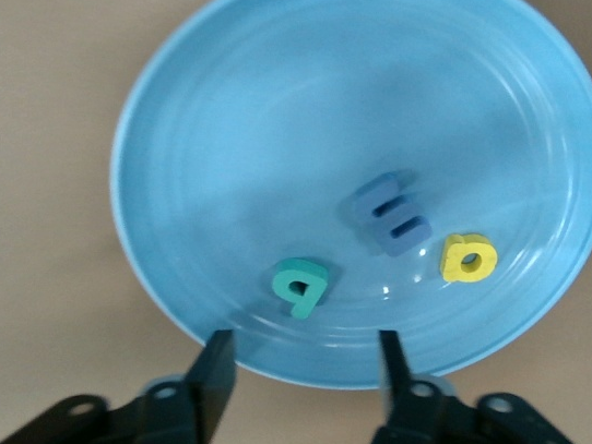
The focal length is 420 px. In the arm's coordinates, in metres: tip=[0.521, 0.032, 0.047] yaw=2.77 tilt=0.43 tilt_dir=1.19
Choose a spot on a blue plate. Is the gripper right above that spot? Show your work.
Blue plate: at (307, 90)
Where the gripper would land: (310, 281)
Offset right in the picture ≈ 0.002 m
Offset up in the picture ≈ 0.088 m
Picture right, in the arm's axes = (cos(yaw), sin(yaw)) = (cos(2.77), sin(2.77)) = (-0.932, 0.363)
Picture up, in the arm's axes = (-sin(yaw), cos(yaw)) = (-0.363, -0.932)
Move = offset right × picture right + offset up × picture up = 0.002 × (-0.932, 0.363) + 0.088 × (-0.363, -0.932) = (-0.034, -0.081) m
New position = tip + move = (0.521, 0.032) + (-0.034, -0.081) = (0.487, -0.049) m
Length of the move = √((-0.034)² + (-0.081)²) = 0.088 m
Lined up (within 0.02 m)? 0.088 ≥ 0.02, so no
